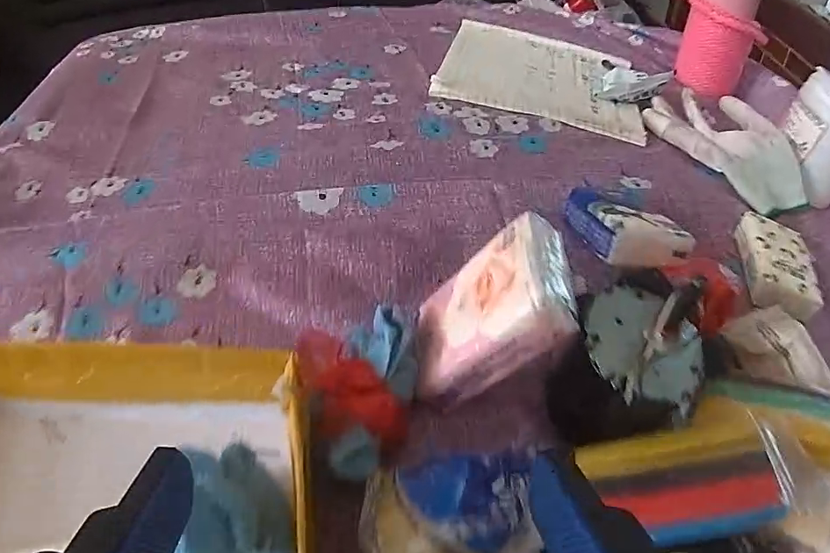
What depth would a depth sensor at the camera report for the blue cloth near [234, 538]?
15.9 centimetres.
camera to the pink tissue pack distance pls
19.7 centimetres.
